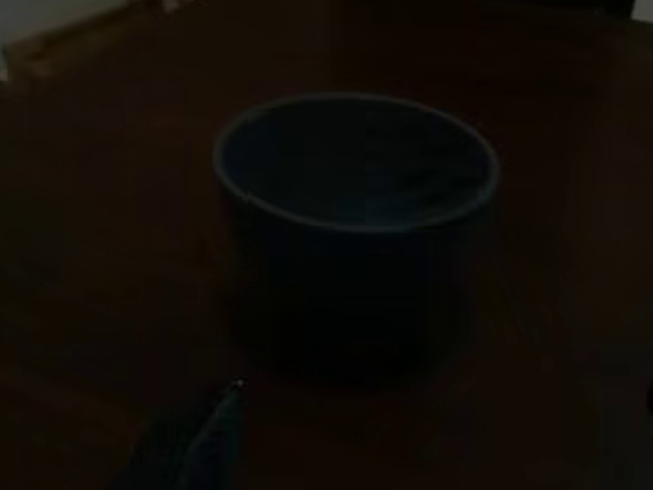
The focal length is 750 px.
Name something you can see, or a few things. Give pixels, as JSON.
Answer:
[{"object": "cup", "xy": [356, 210]}]

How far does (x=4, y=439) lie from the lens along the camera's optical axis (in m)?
0.215

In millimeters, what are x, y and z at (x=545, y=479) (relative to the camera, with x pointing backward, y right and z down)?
(-205, 63, 67)

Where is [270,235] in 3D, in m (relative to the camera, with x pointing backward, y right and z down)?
(-0.216, -0.016, -0.002)

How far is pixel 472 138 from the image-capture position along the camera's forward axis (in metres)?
0.245

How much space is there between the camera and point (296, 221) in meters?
0.208

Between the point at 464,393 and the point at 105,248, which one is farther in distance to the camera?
the point at 105,248

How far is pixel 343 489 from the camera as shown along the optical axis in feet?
0.661

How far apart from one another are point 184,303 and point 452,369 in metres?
0.099

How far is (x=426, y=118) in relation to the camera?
0.259 metres

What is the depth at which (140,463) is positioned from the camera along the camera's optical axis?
0.082 metres

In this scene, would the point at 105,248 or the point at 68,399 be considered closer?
the point at 68,399

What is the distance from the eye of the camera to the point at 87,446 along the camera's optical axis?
0.702ft

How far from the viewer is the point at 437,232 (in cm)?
21.3

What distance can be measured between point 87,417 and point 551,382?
0.147 m

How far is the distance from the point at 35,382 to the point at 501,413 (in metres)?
0.146

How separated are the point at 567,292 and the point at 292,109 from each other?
0.124m
